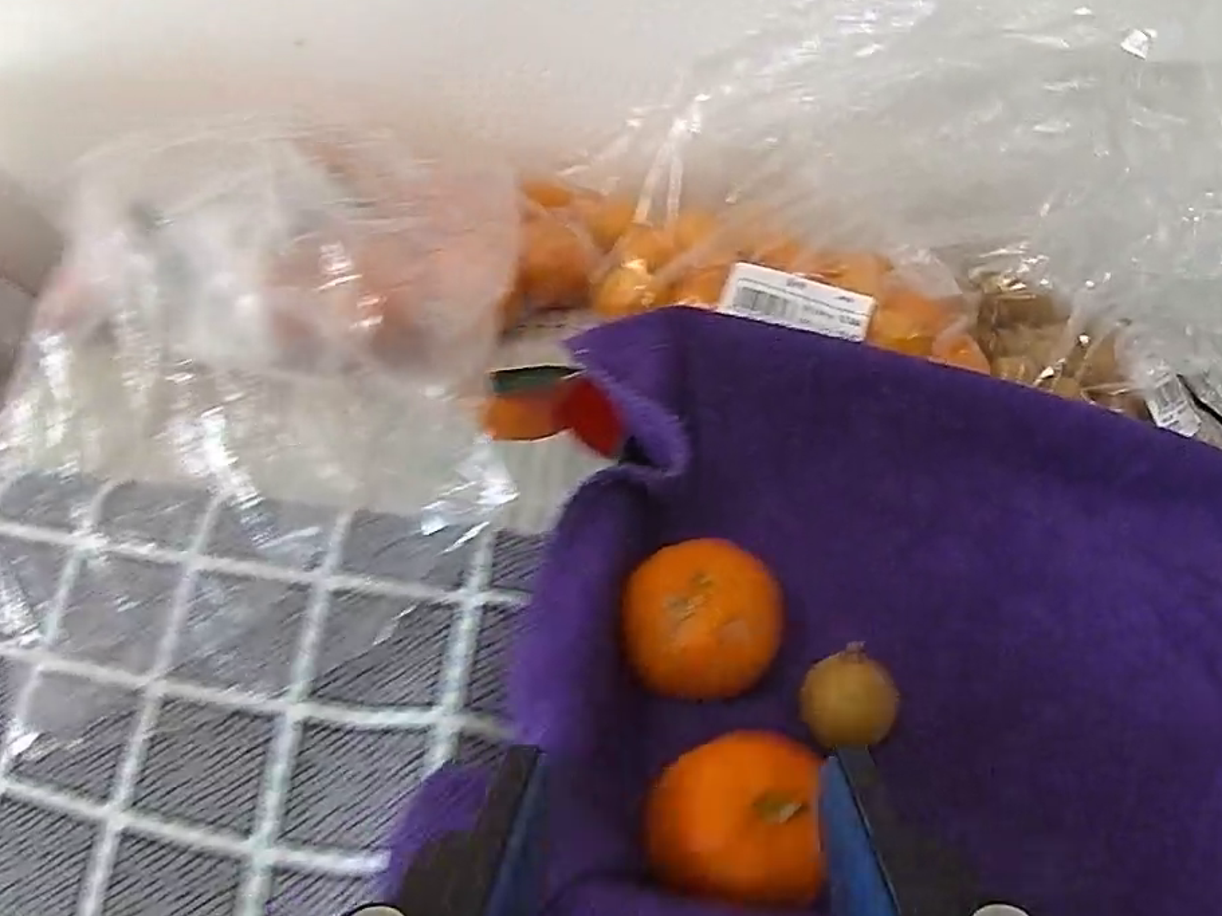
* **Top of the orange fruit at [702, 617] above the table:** 1.4 inches
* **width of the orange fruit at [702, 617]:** 1.5 inches
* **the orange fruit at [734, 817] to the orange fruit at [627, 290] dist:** 8.8 inches
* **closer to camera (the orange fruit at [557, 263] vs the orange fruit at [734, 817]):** the orange fruit at [734, 817]
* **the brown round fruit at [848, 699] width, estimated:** 1.0 inches
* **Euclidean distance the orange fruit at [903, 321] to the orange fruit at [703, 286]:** 3.1 inches
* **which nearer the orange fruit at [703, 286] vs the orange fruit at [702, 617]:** the orange fruit at [702, 617]
